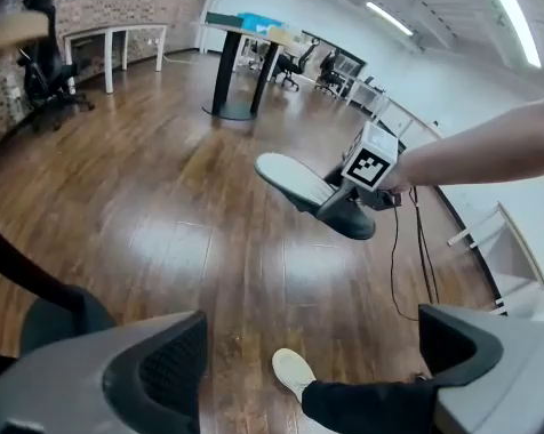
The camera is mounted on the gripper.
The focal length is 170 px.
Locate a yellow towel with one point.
I'd need a view that shows the yellow towel, and this one doesn't.
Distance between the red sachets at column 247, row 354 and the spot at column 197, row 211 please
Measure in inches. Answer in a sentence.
I can't tell, because I don't see any red sachets.
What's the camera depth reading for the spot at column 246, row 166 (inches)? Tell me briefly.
Depth: 47.4 in.
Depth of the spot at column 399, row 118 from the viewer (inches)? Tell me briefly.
Around 149.0 in.
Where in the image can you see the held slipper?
column 305, row 189
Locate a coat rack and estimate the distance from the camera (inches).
I can't answer that: there isn't a coat rack in the photo.
